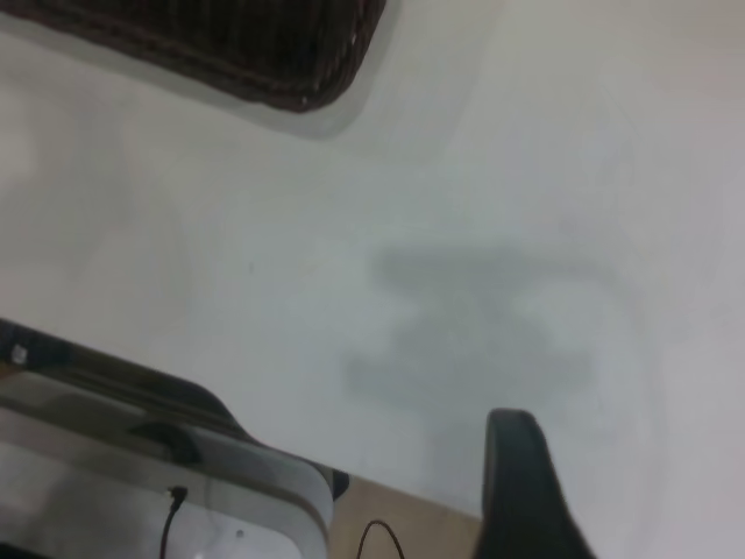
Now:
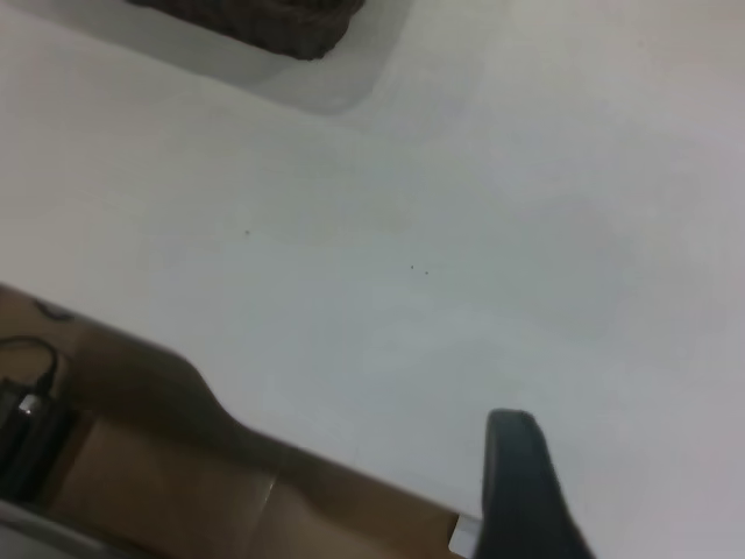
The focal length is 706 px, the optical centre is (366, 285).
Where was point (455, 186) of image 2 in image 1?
[446, 214]
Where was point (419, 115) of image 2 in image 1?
[410, 137]
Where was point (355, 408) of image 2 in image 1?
[358, 430]
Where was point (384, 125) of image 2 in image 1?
[375, 149]
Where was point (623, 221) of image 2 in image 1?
[605, 244]
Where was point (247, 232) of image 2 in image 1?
[249, 270]
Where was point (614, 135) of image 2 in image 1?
[604, 150]
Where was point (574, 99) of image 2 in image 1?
[567, 110]
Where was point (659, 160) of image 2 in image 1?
[647, 176]
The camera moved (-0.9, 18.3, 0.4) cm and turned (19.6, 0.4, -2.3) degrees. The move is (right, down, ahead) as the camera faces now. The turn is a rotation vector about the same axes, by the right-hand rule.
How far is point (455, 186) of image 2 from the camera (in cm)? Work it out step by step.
Match in image 1: (446, 214)
Lens distortion: small
Without the rotation = (446, 214) rotated by (-19.6, -0.4, 2.3) degrees = (441, 462)
Shift in y = 462 - 186 = 276 px
Pixels from centre = 462 - 285 = 177 px
Depth = (focal length × move down - pixels from centre × move ahead) / shift = (706 × 18.3 - 177 × 0.4) / 276 = (12919.8 - 70.8) / 276 = 12849 / 276 = 46.6 cm
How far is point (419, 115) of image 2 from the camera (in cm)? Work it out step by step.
Match in image 1: (410, 137)
Lens distortion: small
Without the rotation = (410, 137) rotated by (-19.6, -0.4, 2.3) degrees = (405, 383)
Shift in y = 383 - 115 = 268 px
Pixels from centre = 383 - 285 = 98 px
Depth = (focal length × move down - pixels from centre × move ahead) / shift = (706 × 18.3 - 98 × 0.4) / 268 = (12919.8 - 39.2) / 268 = 12880.6 / 268 = 48.1 cm
